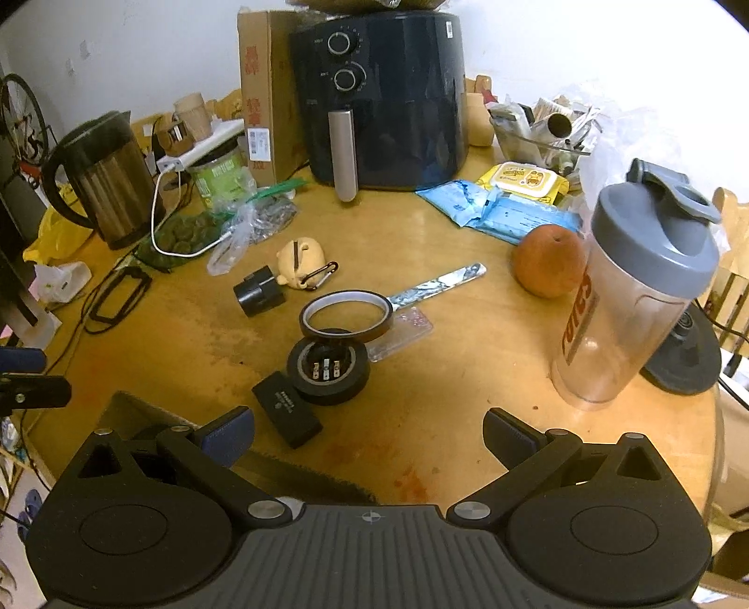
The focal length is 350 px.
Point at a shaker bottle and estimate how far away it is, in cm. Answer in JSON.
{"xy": [654, 250], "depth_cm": 13.3}
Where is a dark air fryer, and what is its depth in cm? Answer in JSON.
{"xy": [380, 87], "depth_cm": 38.7}
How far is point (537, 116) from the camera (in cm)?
48.5
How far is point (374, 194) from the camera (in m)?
0.52
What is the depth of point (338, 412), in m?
0.29
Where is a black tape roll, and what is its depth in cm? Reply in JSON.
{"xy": [339, 389], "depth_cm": 28.6}
